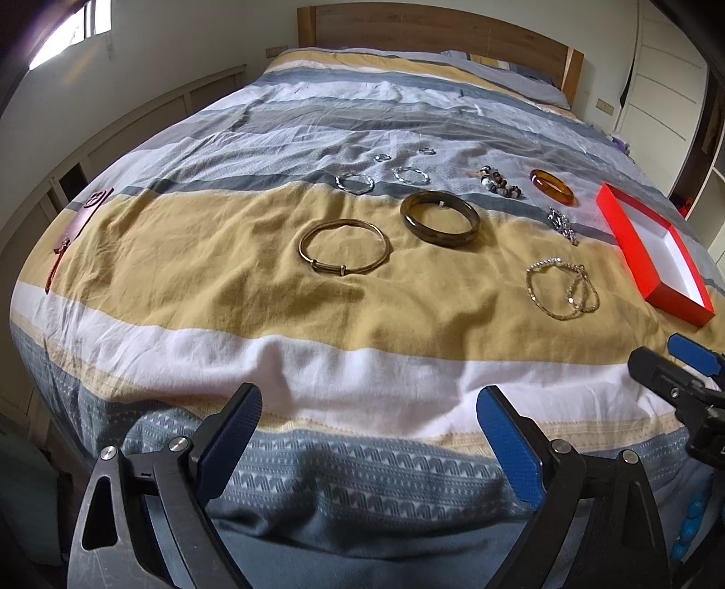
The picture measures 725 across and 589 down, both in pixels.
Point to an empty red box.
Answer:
[632,241]

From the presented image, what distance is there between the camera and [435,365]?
16.4cm

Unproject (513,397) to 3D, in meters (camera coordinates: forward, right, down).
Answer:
(0.149, 0.089, 0.054)

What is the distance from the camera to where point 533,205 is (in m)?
0.276

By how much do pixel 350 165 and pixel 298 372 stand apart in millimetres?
249

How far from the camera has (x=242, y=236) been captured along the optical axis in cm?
22.3

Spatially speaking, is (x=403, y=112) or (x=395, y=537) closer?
(x=395, y=537)

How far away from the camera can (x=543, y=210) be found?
0.272m

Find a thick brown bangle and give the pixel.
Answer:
(440,218)

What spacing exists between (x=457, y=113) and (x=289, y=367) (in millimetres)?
645

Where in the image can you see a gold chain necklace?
(562, 291)

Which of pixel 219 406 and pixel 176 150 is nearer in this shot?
pixel 219 406

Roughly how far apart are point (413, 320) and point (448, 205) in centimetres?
14.8

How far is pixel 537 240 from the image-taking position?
0.761ft

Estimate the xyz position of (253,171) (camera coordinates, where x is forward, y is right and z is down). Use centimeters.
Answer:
(29.1, -14.1, -16.8)

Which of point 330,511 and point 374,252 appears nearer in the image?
point 330,511

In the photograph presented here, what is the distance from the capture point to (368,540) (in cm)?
9.8

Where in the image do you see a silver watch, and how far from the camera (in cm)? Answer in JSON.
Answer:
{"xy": [560, 225], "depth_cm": 26.0}

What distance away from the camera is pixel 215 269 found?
203mm

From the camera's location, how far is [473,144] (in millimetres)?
370

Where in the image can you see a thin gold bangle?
(342, 246)

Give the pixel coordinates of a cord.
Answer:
(52,269)

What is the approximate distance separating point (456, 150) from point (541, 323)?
0.980ft
